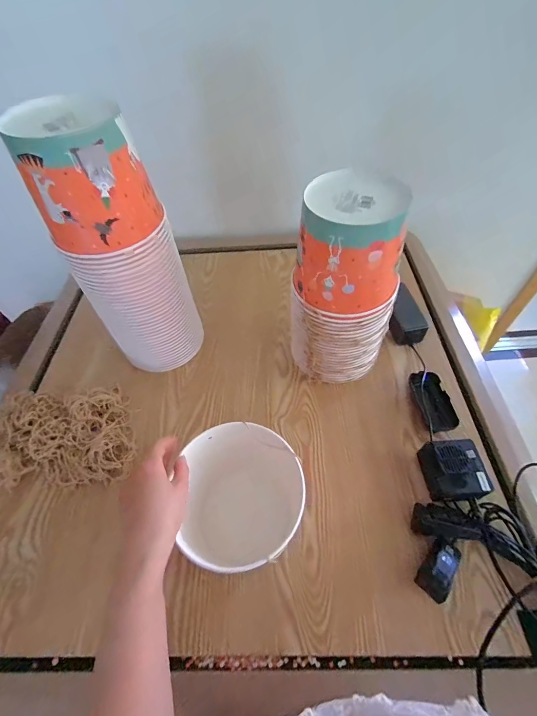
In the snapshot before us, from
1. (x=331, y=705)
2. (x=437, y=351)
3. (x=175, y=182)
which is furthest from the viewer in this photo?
(x=175, y=182)

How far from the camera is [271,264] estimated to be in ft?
2.60

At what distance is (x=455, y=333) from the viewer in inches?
25.82

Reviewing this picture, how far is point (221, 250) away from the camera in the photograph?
0.87 meters

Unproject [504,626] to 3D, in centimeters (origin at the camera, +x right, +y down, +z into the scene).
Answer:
(28.5, 32.3, 39.0)

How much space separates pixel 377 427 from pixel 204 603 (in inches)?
14.08

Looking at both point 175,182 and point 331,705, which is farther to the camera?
point 175,182

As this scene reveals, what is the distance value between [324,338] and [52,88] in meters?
0.75

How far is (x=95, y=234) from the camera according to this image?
1.332 feet

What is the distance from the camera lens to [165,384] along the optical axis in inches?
24.22

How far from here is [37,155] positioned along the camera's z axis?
1.101 feet

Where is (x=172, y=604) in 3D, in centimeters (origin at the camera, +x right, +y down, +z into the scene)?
(-12.5, 32.2, 42.4)

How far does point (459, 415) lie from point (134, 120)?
91.3cm

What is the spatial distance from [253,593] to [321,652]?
0.332 feet

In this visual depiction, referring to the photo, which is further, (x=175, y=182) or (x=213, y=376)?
(x=175, y=182)

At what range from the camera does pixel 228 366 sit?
0.63 metres

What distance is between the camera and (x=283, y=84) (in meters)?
0.70

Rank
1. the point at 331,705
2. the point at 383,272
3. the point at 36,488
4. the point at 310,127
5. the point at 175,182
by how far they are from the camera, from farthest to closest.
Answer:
the point at 175,182 → the point at 310,127 → the point at 36,488 → the point at 383,272 → the point at 331,705

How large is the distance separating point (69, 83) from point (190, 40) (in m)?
0.27

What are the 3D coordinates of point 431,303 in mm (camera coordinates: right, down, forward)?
(352, -118, 698)

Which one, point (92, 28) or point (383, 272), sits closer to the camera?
point (383, 272)

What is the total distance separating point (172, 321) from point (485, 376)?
578mm

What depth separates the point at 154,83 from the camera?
717mm
